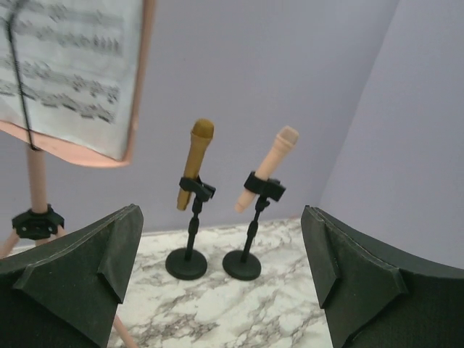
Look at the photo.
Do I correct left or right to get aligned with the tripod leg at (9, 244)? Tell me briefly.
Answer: Pretty sure it's left.
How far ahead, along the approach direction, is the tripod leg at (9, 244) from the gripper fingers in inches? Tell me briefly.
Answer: Approximately 4.0 inches.
